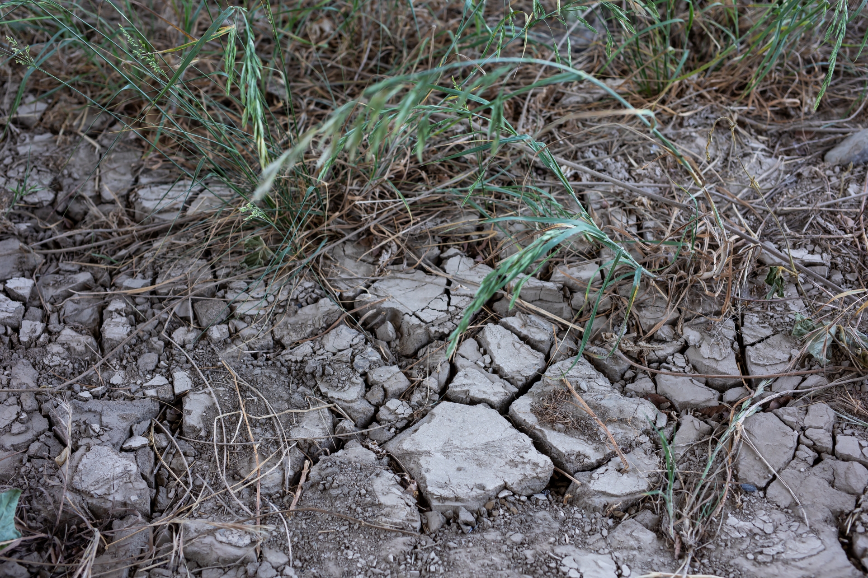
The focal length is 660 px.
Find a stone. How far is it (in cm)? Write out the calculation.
Position in the image: (468, 457)
Edges: (386, 445), (551, 470)
Size in pixels = √((551 − 386)² + (470 − 445)²) = 167 px
Real size ≈ 12.4 cm
Distance = focal length × real size / size in pixels = 660 × 12.4 / 167 = 49.0 cm
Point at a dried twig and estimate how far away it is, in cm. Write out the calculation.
Position in the image: (600, 425)
Edges: (564, 378), (629, 468)
Size in pixels = √((629 − 564)² + (468 − 378)²) = 111 px
Real size ≈ 8.3 cm
Distance = focal length × real size / size in pixels = 660 × 8.3 / 111 = 49.4 cm
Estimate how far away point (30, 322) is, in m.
0.560
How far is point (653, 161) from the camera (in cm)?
64.7
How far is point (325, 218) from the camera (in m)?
0.595
